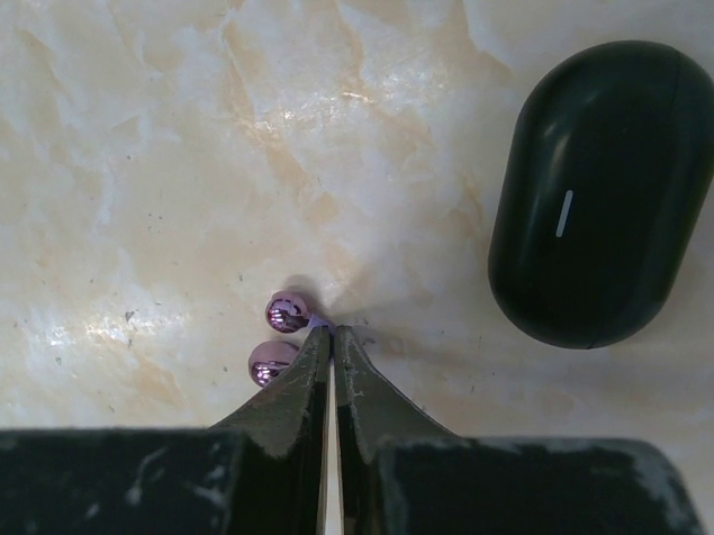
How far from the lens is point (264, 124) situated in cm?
13.6

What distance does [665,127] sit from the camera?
9.2cm

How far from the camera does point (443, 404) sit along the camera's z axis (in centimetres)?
15.0

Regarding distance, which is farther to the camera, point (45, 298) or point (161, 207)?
point (45, 298)

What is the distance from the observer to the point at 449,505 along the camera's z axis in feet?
0.102

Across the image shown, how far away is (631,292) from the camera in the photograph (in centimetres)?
10.3

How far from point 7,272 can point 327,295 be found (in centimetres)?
13.0

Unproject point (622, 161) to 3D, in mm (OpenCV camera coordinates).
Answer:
(51, -21, 94)

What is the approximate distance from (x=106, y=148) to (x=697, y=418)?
0.622 feet

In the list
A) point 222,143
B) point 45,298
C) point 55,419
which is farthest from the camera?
point 55,419

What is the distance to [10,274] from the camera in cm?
18.2

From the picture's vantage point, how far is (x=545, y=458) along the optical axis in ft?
0.109

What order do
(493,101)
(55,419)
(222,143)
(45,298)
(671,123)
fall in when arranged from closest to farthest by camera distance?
(671,123) → (493,101) → (222,143) → (45,298) → (55,419)

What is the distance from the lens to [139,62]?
0.459 feet

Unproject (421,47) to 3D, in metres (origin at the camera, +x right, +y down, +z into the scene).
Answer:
(0.016, -0.054, 0.119)

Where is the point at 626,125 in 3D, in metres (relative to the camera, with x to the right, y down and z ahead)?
(0.051, -0.027, 0.093)

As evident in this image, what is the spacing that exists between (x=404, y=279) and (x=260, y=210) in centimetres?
4.7

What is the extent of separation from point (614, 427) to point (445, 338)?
53 mm

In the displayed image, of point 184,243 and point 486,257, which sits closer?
point 486,257

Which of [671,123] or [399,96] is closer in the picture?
[671,123]

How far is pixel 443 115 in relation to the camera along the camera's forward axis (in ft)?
0.403

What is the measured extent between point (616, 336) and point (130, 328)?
0.155m

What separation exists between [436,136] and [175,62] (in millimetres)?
77
